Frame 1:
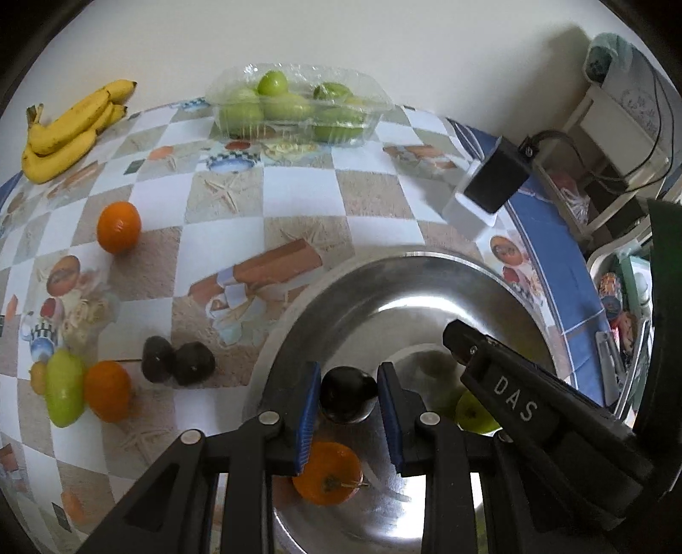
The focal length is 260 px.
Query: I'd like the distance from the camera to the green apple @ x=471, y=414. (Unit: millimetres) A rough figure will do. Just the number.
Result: 139
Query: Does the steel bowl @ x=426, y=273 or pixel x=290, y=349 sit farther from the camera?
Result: steel bowl @ x=426, y=273
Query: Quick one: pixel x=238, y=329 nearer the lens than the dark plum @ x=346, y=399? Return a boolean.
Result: False
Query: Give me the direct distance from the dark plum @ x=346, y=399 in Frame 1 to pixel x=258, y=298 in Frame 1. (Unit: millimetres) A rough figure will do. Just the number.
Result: 90
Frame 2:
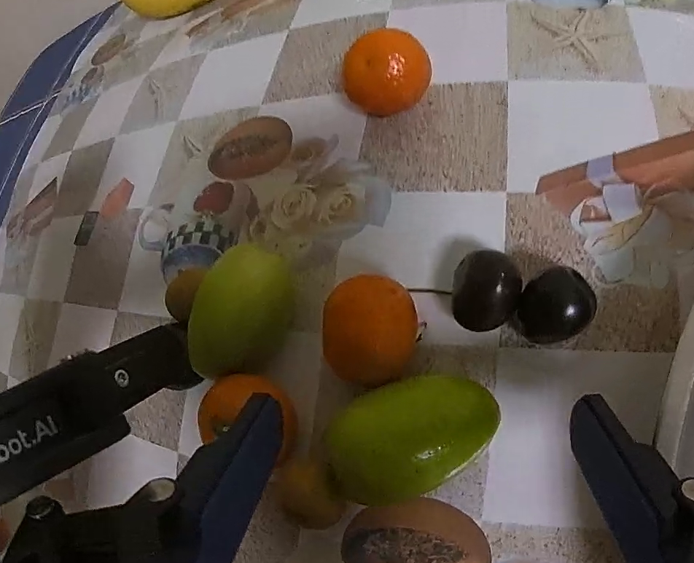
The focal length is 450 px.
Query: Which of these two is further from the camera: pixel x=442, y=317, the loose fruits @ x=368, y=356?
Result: pixel x=442, y=317
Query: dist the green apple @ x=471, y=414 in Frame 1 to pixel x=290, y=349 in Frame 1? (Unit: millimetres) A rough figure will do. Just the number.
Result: 117
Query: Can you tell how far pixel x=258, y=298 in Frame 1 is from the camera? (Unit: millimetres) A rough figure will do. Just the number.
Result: 165
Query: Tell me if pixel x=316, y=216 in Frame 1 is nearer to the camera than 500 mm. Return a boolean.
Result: True
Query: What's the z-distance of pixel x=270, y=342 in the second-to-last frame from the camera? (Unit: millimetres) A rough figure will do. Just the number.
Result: 124
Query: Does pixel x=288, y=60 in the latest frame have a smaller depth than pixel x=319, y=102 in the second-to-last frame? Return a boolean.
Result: False
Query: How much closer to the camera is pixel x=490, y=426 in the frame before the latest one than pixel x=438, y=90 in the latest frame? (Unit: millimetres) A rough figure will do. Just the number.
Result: 65
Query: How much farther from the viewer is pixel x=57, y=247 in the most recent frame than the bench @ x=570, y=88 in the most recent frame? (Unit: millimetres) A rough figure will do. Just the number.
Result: 110
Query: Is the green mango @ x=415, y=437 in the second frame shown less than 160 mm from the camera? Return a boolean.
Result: True
